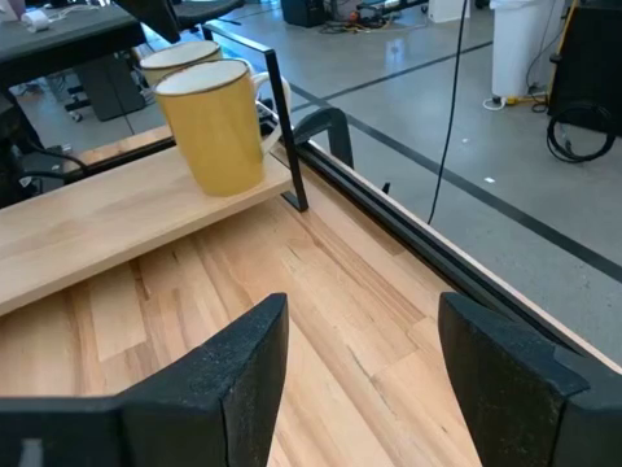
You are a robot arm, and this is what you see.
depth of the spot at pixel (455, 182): 190 cm.
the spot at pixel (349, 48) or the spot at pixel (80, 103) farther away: The spot at pixel (349, 48).
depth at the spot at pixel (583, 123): 200 cm.
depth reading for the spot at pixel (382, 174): 204 cm.
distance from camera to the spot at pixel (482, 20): 383 cm.
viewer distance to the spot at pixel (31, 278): 40 cm.
